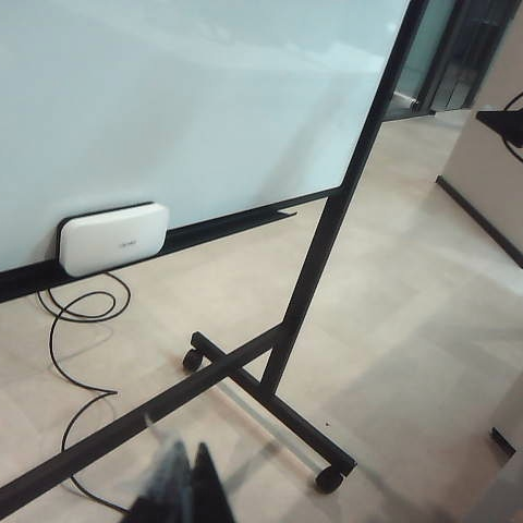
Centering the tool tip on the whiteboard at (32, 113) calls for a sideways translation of 16 cm left.
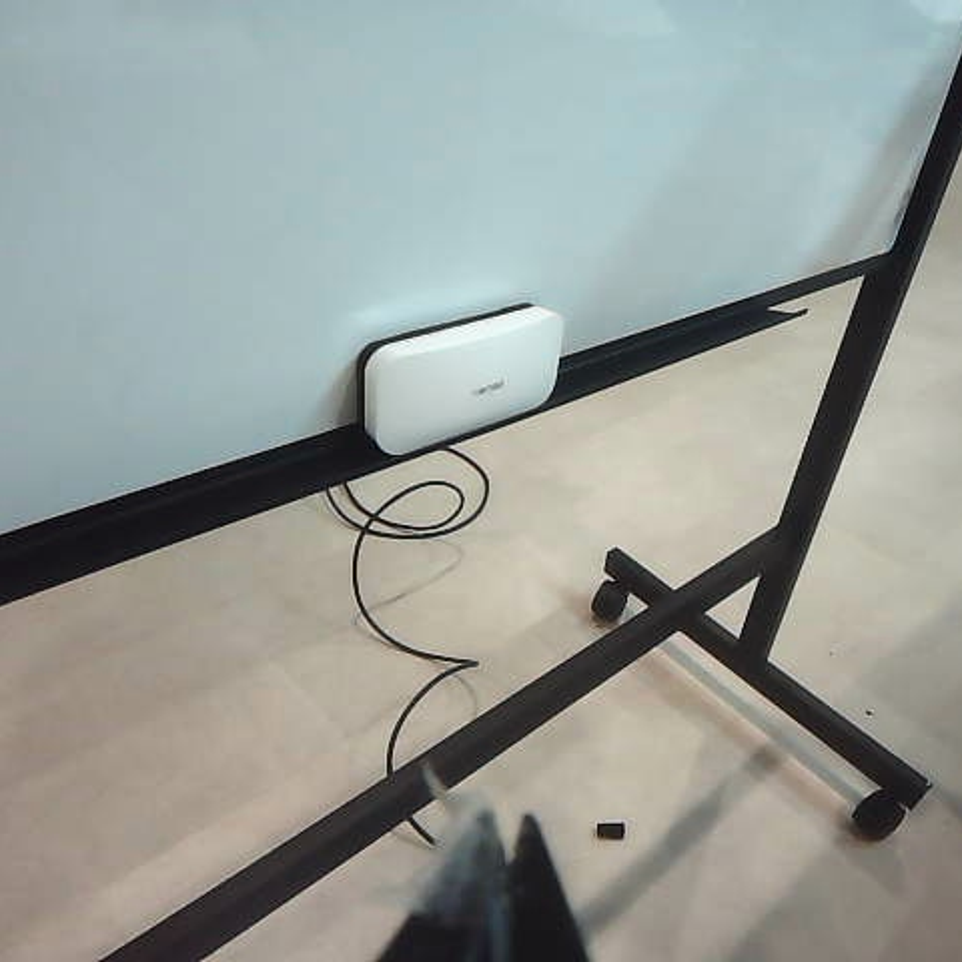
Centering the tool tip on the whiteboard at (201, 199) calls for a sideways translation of 15 cm left.
